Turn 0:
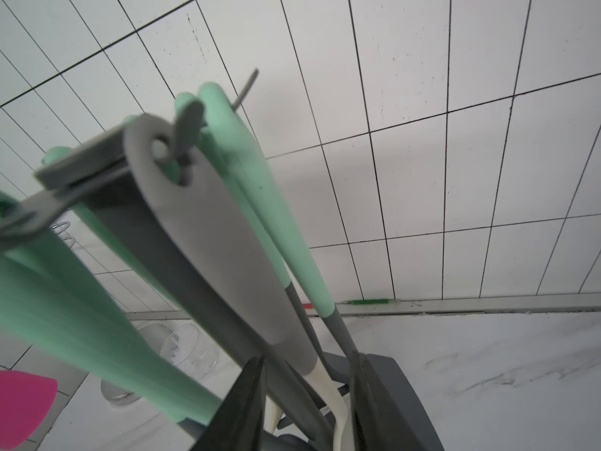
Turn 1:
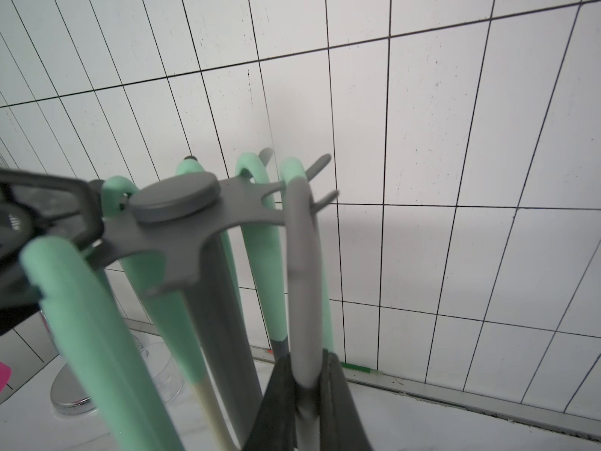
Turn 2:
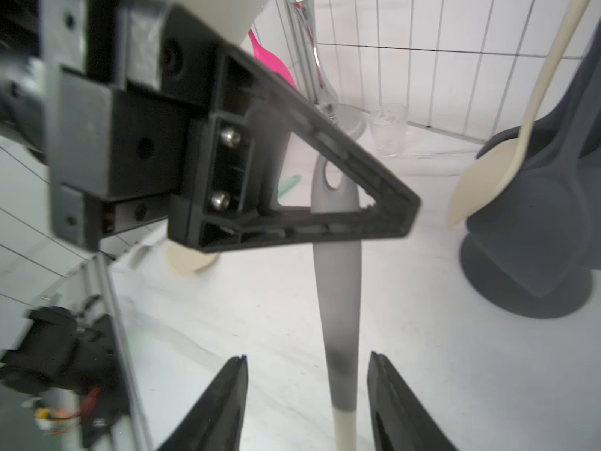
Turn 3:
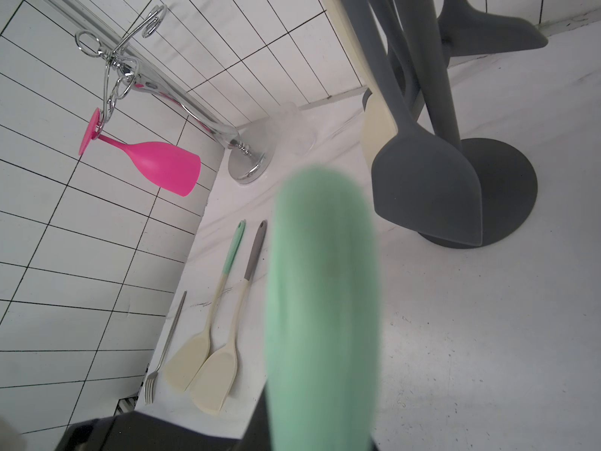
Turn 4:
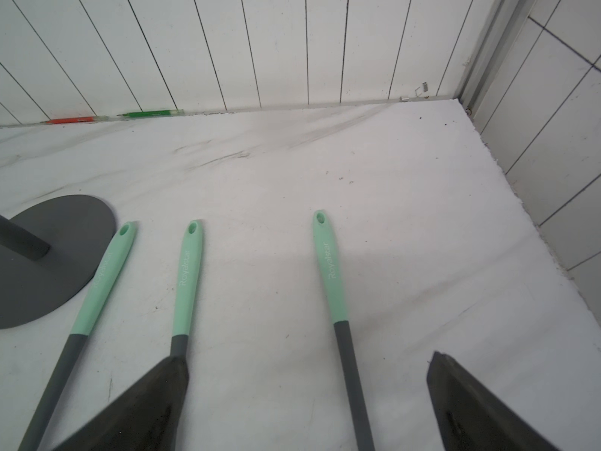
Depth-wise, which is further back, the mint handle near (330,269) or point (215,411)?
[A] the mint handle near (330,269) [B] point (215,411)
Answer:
A
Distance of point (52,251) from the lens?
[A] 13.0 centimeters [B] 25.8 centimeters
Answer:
B
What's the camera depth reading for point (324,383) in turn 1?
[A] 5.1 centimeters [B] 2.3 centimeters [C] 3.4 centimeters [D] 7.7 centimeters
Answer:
D
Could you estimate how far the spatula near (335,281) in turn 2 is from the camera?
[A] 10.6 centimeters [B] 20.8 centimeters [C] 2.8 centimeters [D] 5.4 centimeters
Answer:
A
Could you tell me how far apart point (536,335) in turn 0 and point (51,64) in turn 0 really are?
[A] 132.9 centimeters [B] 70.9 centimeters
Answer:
B
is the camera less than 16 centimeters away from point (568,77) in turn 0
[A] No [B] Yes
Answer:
A
